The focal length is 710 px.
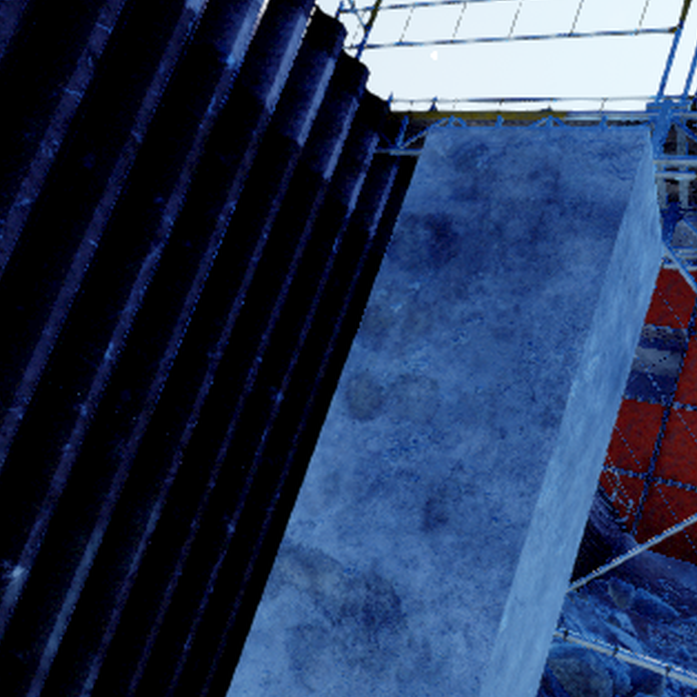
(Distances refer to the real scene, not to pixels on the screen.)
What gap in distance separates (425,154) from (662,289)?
1564 inches

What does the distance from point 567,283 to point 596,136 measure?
41 cm

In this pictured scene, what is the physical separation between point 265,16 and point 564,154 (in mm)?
4954

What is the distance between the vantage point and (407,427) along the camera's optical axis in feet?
5.81

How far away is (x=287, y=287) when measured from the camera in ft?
21.9

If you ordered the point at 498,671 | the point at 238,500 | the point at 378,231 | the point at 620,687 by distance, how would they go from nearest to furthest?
the point at 498,671
the point at 238,500
the point at 378,231
the point at 620,687

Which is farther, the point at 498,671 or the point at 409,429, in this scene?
the point at 409,429

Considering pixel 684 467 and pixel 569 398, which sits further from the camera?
pixel 684 467

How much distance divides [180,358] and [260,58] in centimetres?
252

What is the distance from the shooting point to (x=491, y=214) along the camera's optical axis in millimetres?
1914

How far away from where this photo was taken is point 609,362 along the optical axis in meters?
1.92

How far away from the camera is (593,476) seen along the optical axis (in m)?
2.02

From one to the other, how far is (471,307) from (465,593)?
717 millimetres

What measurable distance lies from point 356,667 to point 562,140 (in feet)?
4.66

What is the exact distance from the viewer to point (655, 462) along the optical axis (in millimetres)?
34500

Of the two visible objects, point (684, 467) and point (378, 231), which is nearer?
point (378, 231)

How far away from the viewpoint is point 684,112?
6.15 metres

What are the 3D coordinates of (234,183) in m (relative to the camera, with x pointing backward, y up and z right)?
(-5.92, 1.28, -0.89)

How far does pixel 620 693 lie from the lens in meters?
12.8

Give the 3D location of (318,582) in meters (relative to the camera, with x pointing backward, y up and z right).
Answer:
(-1.71, -0.58, -0.07)

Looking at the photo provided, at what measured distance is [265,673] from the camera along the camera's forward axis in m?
1.67

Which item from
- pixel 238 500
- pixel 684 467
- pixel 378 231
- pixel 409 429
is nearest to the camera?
pixel 409 429

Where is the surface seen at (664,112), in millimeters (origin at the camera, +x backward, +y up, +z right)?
(-6182, 1953, 2682)
